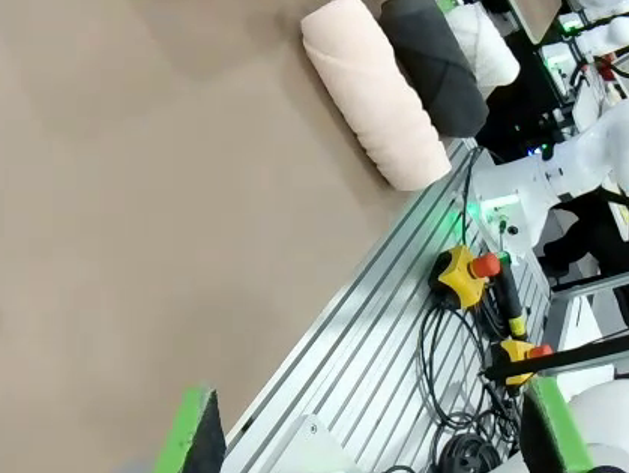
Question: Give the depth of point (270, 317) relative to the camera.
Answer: Along the camera's viewing axis, point (270, 317) is 41.9 centimeters out.

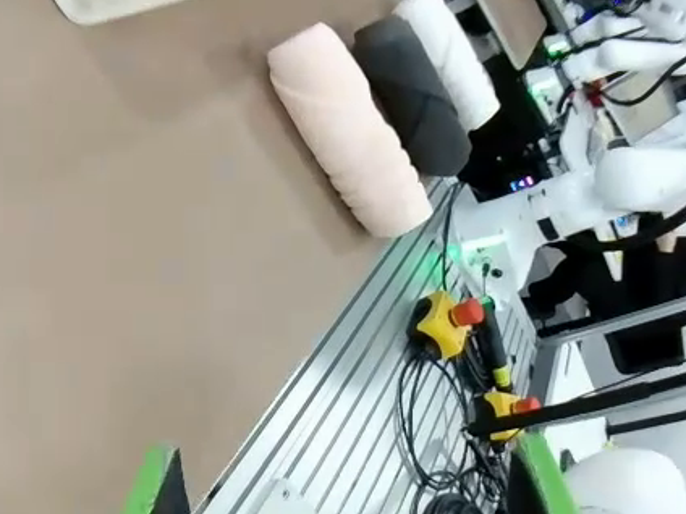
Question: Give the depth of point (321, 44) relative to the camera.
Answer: Along the camera's viewing axis, point (321, 44) is 51.3 centimeters out.

